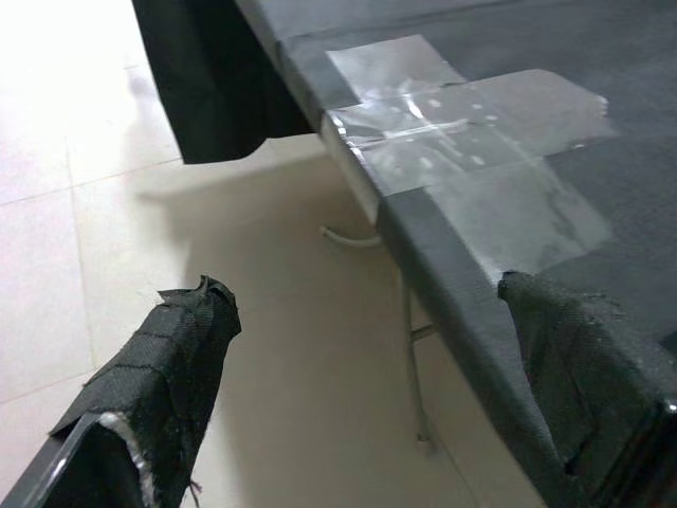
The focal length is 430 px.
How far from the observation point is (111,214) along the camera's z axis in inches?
40.06

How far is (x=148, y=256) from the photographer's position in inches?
37.55

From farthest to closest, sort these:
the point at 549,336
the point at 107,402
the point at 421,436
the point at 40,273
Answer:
1. the point at 40,273
2. the point at 421,436
3. the point at 549,336
4. the point at 107,402

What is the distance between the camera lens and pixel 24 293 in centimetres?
88.4

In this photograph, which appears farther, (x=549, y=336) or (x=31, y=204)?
(x=31, y=204)

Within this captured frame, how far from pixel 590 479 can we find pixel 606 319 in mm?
26

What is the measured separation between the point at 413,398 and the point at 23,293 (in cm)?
81.0

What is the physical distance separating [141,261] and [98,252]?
0.329 ft

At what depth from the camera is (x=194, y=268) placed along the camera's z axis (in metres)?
0.940

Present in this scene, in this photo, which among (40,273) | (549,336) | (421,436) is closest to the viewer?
(549,336)

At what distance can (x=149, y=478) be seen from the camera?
6.5 centimetres

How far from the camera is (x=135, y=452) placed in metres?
0.061

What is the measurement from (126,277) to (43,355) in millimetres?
204

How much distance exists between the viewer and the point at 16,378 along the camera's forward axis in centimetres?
78.3

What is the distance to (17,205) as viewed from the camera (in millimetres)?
1017

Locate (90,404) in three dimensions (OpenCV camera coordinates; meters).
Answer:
(-0.035, 0.021, 0.060)

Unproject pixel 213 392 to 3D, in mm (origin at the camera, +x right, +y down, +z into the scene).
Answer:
(-27, 28, 88)

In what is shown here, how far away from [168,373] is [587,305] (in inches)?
2.81

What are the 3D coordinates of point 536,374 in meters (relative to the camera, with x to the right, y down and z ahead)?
(0.038, 0.024, 0.085)

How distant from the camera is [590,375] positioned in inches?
2.76

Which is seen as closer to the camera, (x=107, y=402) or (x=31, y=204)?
(x=107, y=402)

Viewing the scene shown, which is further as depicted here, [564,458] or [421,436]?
[421,436]
